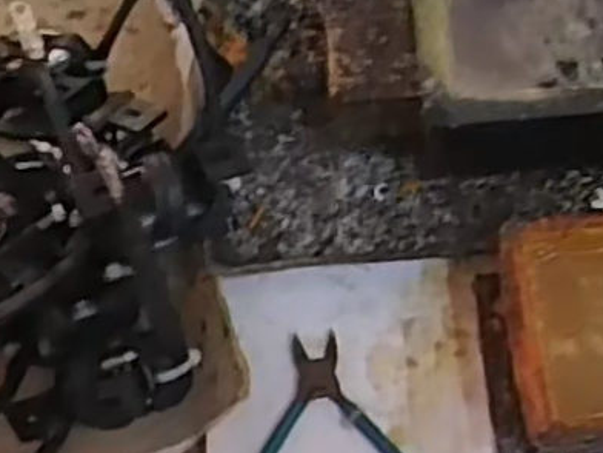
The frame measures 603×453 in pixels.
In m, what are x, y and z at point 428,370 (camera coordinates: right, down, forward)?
(0.079, 0.089, 0.609)

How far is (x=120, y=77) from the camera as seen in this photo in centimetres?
76.6

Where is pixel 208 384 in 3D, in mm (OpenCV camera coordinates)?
(-56, 96, 612)

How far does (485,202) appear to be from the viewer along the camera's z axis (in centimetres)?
65.0

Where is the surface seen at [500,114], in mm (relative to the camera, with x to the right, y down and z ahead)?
(120, -68, 586)

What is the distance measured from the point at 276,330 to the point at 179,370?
2.62 inches

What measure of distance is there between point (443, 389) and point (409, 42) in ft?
0.712

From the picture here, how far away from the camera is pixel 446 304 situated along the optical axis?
2.069 ft

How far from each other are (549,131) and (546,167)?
0.026 meters

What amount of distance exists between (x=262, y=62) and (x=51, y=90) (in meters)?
0.135

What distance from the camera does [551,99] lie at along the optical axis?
0.590 metres

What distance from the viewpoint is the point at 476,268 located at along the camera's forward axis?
63.6 cm

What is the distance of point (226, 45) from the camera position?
691 mm

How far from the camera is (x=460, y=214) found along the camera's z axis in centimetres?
64.9

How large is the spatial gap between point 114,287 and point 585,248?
29.0cm

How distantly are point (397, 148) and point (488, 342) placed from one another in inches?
5.95

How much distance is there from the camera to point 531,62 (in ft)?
1.970

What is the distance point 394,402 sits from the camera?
603 millimetres
